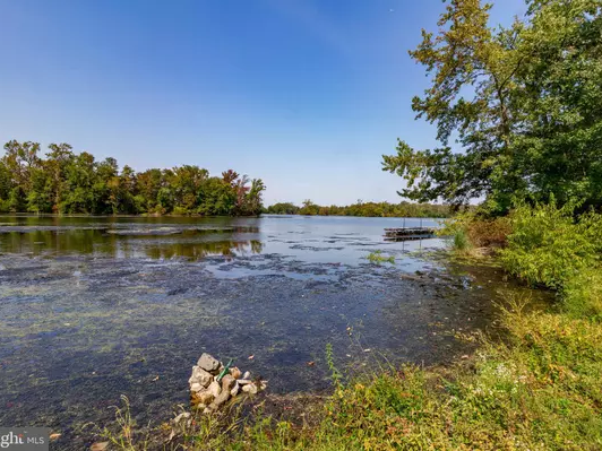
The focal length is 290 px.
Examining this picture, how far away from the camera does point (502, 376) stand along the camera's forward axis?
152 inches

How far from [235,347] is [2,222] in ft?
180

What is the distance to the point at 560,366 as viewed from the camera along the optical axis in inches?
157

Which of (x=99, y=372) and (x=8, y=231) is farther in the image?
(x=8, y=231)

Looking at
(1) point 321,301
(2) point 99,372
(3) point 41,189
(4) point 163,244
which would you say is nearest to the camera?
(2) point 99,372

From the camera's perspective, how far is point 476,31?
15.3 m

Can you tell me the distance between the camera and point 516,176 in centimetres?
1484

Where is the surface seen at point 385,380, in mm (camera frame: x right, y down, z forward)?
(1176, 2152, 4025)

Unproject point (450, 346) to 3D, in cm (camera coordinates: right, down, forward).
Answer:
(313, 252, 597)

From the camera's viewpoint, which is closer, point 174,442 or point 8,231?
point 174,442

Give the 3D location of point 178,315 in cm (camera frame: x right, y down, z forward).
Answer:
(-319, 237, 785)

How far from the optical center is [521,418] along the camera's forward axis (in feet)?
10.2

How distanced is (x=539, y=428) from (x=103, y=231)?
38.2m

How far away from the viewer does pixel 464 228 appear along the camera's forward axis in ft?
63.7

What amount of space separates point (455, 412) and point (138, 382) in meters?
4.63

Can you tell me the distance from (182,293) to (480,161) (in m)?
18.4

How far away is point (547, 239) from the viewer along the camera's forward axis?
9.48 m

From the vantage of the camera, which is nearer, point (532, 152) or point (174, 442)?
point (174, 442)

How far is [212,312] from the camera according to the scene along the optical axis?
26.8ft

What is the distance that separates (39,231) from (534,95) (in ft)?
137

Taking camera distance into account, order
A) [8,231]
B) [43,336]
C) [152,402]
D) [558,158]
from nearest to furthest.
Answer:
[152,402]
[43,336]
[558,158]
[8,231]

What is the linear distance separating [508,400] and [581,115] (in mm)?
15346

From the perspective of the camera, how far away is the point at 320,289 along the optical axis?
10.8 m
